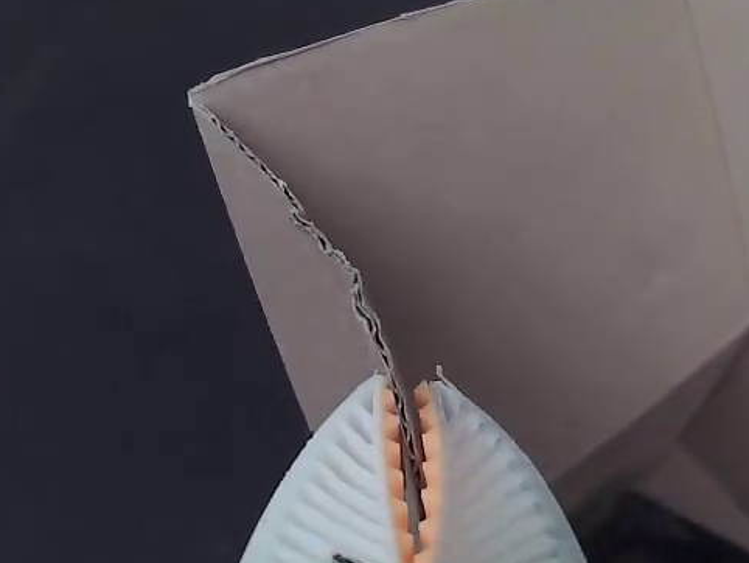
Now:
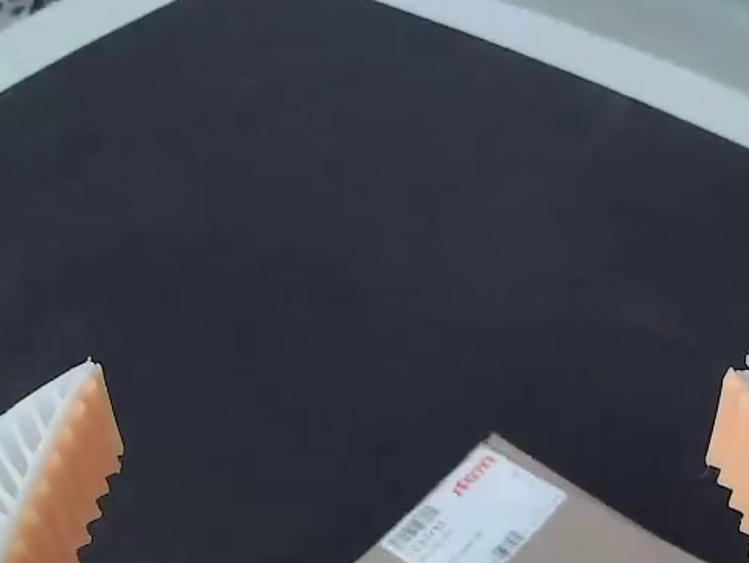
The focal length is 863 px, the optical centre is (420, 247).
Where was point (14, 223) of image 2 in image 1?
[66, 35]
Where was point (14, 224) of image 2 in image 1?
[66, 37]
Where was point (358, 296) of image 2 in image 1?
hidden
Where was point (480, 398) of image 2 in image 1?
hidden
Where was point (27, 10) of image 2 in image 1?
out of view
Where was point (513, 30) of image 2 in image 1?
out of view
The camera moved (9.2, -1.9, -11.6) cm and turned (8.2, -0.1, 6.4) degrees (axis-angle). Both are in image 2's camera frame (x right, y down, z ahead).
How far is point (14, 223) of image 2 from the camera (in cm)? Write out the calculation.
Same point in image 1: (66, 35)
Lens distortion: too large to triangulate
Depth ≈ 63.2 cm
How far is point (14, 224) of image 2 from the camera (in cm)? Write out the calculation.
Same point in image 1: (66, 37)
Lens distortion: too large to triangulate
Depth ≈ 63.0 cm
